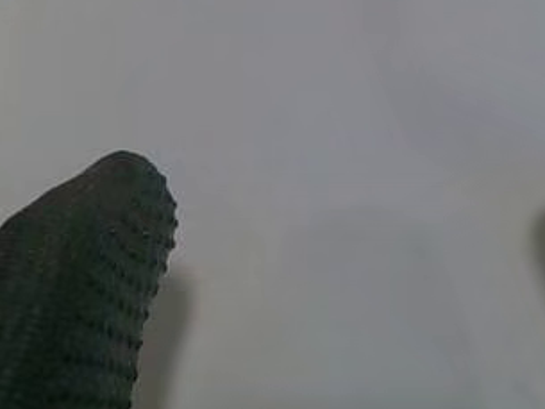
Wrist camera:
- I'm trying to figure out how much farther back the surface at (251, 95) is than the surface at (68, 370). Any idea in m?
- 0.087 metres
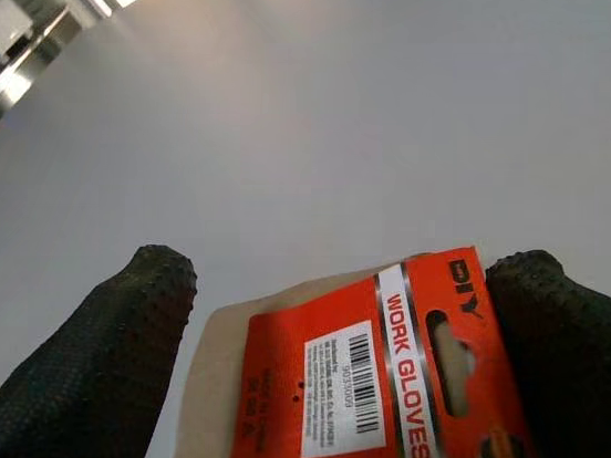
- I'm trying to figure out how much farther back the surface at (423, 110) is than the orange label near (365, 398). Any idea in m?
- 0.069 metres
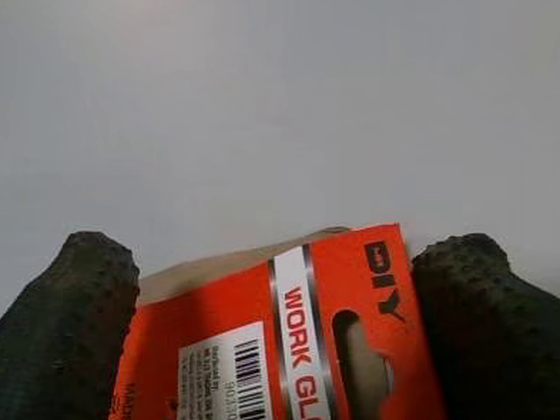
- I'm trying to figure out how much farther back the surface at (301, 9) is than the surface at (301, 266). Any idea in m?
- 0.061 metres
